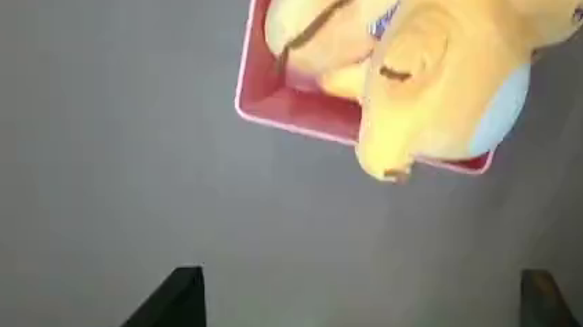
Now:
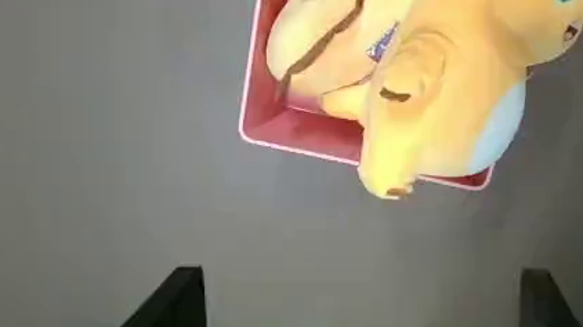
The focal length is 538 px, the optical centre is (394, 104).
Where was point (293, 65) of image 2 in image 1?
[292, 41]
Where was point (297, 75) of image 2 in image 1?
[296, 51]
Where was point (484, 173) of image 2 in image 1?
[484, 156]
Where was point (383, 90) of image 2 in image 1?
[383, 68]
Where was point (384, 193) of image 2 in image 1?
[382, 174]
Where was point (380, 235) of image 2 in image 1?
[377, 216]
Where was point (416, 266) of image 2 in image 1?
[412, 249]
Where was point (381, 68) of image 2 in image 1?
[382, 46]
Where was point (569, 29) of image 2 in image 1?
[578, 11]
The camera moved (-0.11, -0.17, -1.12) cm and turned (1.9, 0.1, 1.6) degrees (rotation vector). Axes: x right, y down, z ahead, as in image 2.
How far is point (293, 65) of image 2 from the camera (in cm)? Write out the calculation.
In image 1: (292, 41)
Lens distortion: small
With the camera's turn undone = (292, 41) rotated by (-1.9, -0.1, -1.6) degrees = (290, 62)
Shift in x = 290 - 293 = -3 px, too small to triangulate
Depth ≈ 45.8 cm
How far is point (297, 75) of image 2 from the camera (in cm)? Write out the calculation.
In image 1: (296, 51)
Lens distortion: small
With the camera's turn undone = (296, 51) rotated by (-1.9, -0.1, -1.6) degrees = (294, 72)
Shift in x = 294 - 297 = -3 px, too small to triangulate
Depth ≈ 46.6 cm
